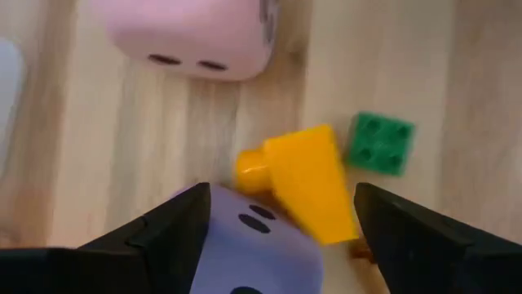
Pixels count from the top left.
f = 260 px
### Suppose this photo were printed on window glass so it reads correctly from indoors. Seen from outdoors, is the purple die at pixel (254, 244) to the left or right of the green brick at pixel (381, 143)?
right

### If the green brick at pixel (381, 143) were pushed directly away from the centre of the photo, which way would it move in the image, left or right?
right

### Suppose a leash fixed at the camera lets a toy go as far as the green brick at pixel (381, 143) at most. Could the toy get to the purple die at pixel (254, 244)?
yes

